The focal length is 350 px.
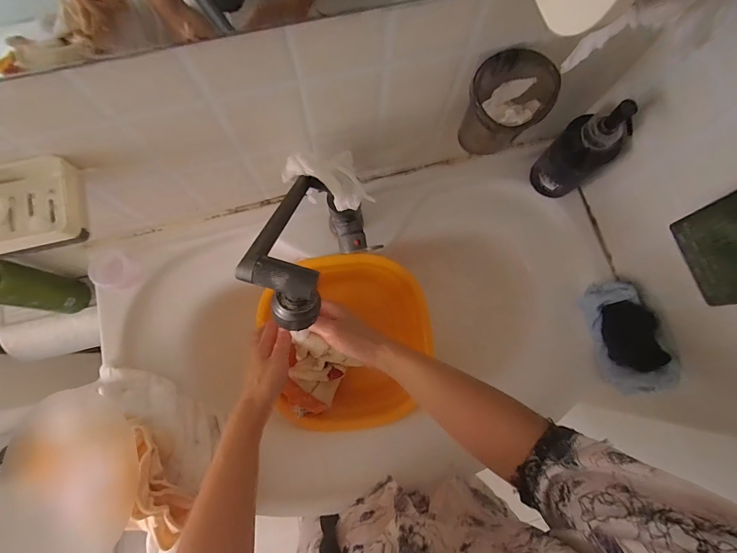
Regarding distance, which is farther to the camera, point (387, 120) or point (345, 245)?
point (345, 245)

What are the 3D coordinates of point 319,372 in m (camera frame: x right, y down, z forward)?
(-0.084, 0.164, 0.591)

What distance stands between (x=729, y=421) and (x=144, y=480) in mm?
763

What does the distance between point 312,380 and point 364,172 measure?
1.162 ft

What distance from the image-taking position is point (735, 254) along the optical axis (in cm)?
34.7

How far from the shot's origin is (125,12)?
0.57 metres

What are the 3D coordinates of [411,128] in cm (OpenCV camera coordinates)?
(6.0, -20.9, 48.9)

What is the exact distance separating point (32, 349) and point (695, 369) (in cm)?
111.2

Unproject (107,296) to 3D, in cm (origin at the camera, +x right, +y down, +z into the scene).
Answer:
(-40.8, 3.1, 54.2)

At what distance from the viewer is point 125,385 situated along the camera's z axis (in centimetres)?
50.2

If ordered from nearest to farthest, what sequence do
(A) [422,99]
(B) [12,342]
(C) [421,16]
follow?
(C) [421,16] < (A) [422,99] < (B) [12,342]

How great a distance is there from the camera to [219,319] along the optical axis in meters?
0.58

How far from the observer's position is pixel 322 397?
22.83 inches

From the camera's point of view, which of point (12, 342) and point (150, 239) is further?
point (12, 342)

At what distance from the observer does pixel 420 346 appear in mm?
567

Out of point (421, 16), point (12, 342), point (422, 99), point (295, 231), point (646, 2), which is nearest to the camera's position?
point (646, 2)

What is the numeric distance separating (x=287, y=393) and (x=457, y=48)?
52.2 cm

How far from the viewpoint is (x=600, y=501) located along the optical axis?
257 mm

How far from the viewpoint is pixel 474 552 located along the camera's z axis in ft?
0.99

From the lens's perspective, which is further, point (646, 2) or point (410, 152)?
point (410, 152)

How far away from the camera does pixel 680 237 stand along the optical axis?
0.40 metres

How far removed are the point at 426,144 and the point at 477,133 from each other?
124 millimetres

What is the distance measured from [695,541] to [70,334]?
2.873 ft
